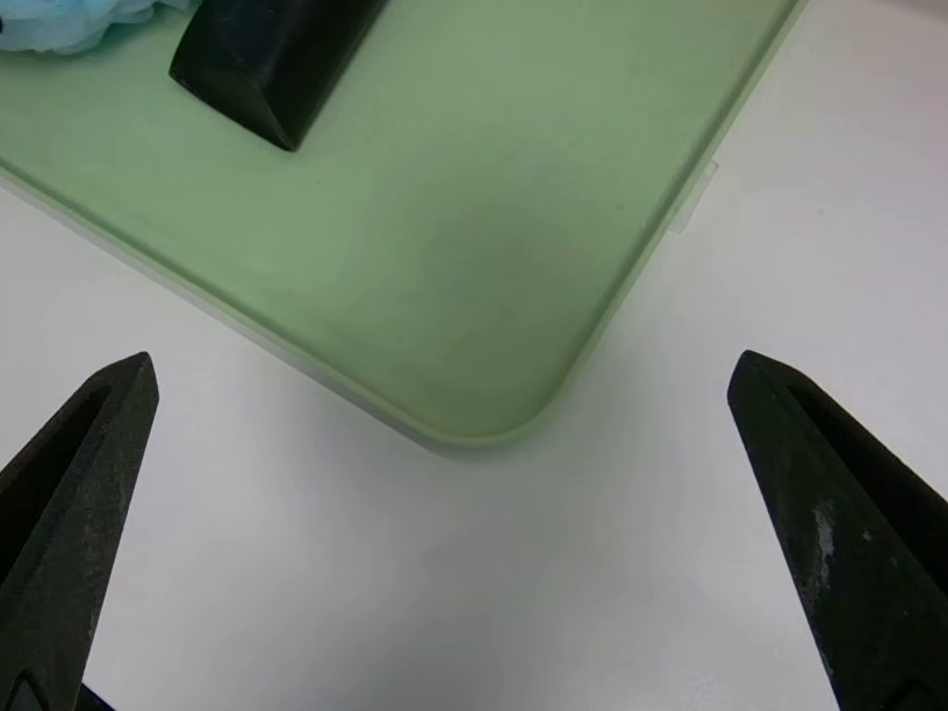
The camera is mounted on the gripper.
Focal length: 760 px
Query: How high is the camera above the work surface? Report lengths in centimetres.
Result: 26.5cm
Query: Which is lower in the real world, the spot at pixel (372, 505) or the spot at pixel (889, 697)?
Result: the spot at pixel (372, 505)
